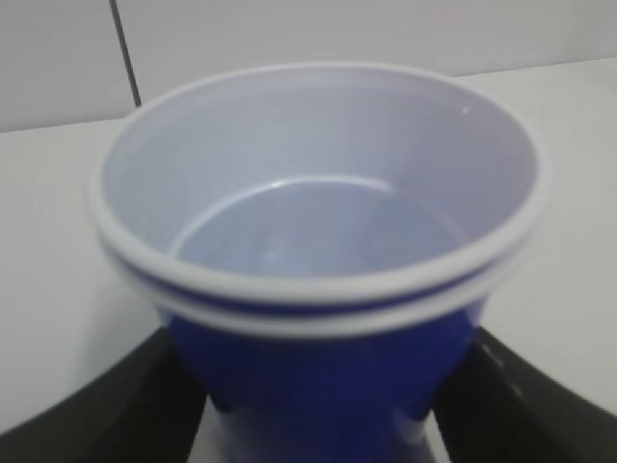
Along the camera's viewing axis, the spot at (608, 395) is 14 centimetres out.
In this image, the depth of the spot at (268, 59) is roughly 30 centimetres.
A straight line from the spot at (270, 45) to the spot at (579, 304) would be 22 centimetres long.
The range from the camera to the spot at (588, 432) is 7 centimetres.
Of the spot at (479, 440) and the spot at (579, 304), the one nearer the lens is the spot at (479, 440).
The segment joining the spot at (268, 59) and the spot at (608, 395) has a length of 25 centimetres.
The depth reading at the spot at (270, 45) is 30 centimetres.
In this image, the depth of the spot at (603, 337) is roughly 16 centimetres.
